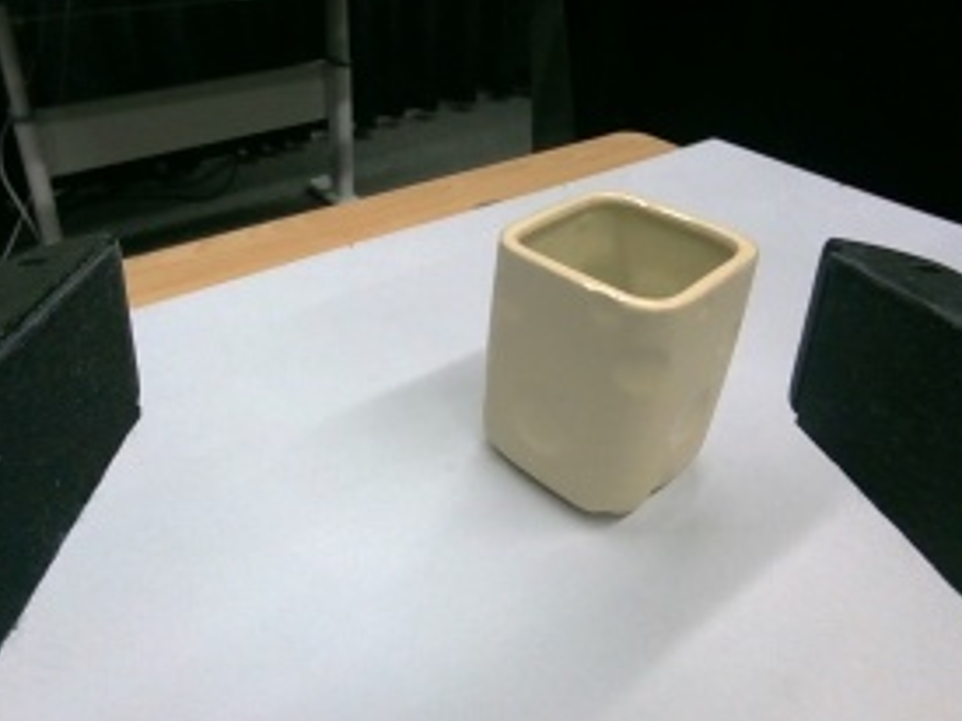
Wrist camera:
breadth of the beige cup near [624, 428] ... 9.8 centimetres.
